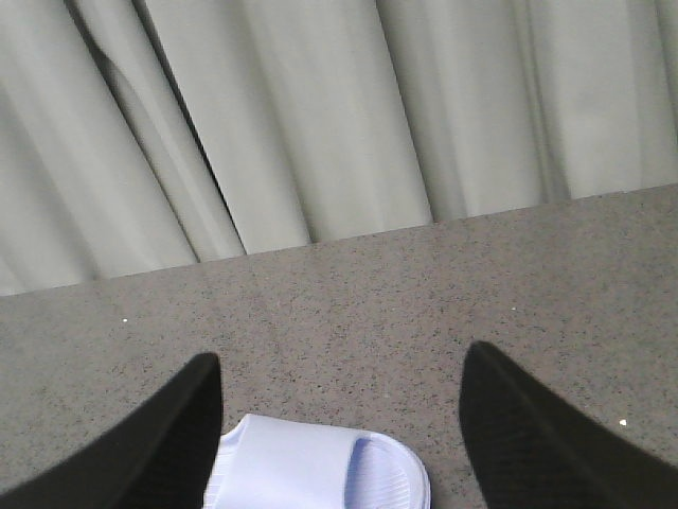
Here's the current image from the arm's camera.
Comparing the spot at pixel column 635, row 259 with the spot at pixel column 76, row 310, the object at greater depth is the spot at pixel column 76, row 310.
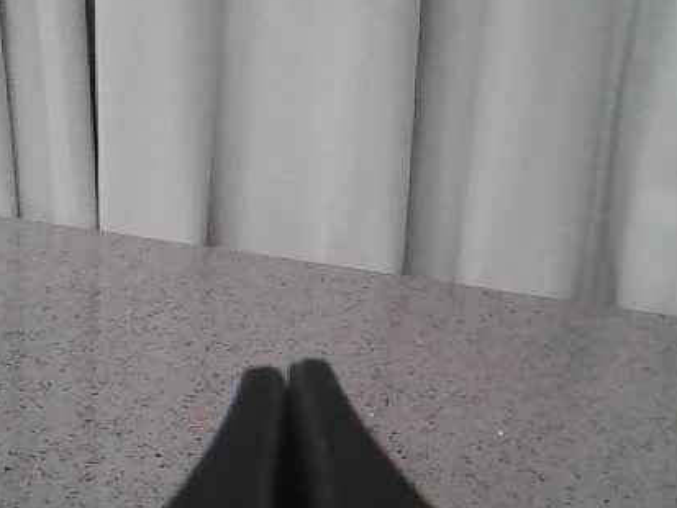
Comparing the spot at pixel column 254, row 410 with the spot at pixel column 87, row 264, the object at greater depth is the spot at pixel column 87, row 264.
